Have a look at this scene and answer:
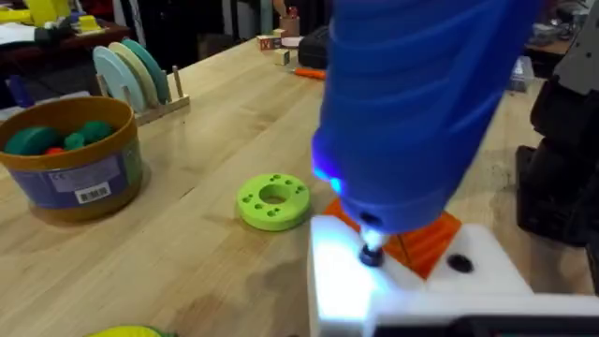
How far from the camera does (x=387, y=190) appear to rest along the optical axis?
114 millimetres

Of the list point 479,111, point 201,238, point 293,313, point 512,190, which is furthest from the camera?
point 512,190

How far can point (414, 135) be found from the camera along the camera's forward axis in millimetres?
97

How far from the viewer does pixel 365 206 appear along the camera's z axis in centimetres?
12.3

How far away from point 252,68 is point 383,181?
2.528ft

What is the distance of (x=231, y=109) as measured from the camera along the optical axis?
642mm

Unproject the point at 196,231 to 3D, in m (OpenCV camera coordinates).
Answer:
(-0.115, 0.068, 0.388)

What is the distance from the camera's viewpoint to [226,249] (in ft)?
1.209

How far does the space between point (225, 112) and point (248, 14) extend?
2.247 meters

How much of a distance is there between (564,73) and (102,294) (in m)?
0.499

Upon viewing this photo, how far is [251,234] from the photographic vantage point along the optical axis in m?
0.386

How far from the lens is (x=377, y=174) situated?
0.359 feet

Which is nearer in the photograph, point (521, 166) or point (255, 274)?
point (255, 274)

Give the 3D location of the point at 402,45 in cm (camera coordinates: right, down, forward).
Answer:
(2.7, -3.2, 8.5)

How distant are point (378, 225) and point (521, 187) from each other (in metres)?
0.420

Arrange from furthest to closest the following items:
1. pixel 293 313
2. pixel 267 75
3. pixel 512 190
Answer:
pixel 267 75 → pixel 512 190 → pixel 293 313

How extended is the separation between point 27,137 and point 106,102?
0.096 m

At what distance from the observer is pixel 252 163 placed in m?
0.499

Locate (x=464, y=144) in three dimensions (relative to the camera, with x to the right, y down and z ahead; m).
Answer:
(0.050, -0.008, 0.102)

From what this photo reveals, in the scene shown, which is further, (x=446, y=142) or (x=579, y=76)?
(x=579, y=76)

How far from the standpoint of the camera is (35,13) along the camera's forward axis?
1.342 metres

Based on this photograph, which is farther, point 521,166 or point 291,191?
point 521,166

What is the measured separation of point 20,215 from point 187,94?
1.232 ft
